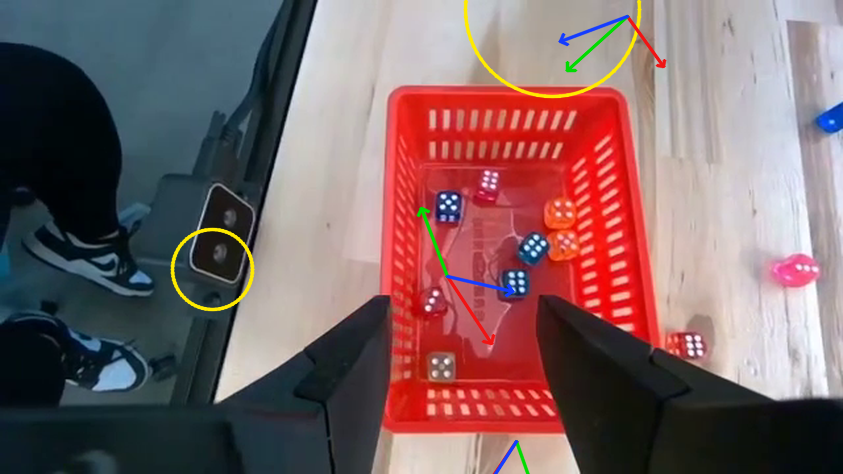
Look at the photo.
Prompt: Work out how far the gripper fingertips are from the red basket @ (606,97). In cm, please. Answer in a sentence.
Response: The fingertips are 14.7 centimeters from the red basket @ (606,97).

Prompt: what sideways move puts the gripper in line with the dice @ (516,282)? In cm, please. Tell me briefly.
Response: 3.5 centimeters right or so.

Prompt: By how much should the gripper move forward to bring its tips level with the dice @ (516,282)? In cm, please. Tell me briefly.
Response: Around 10.9 centimeters forward.

